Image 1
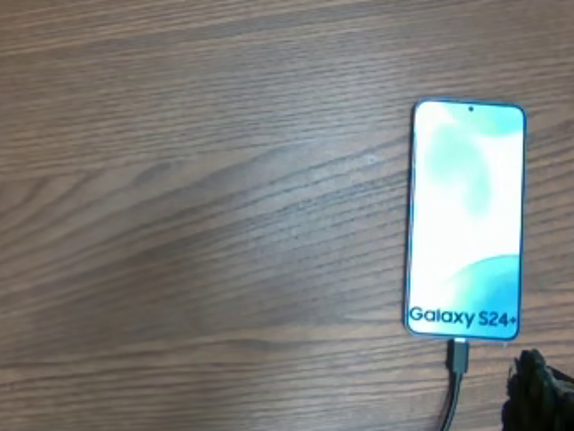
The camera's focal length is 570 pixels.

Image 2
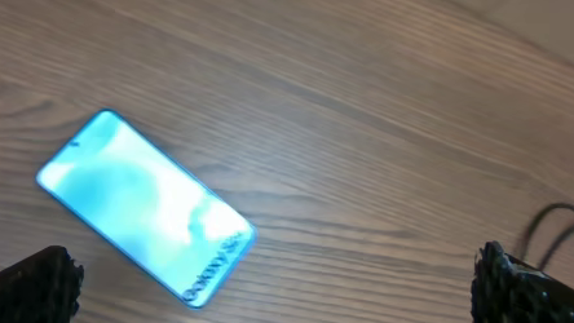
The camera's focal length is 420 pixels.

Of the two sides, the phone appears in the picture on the left.
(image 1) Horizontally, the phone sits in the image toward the right.
